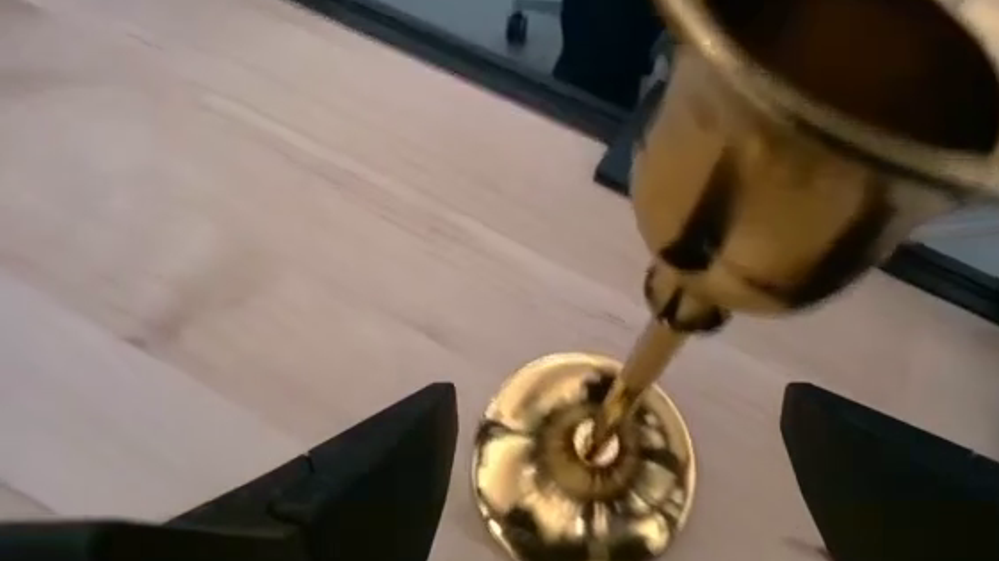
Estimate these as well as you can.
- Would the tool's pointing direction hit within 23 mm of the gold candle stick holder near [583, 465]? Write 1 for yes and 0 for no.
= 0
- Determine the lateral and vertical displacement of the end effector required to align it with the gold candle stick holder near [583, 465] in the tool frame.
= 7 mm to the left and 43 mm down
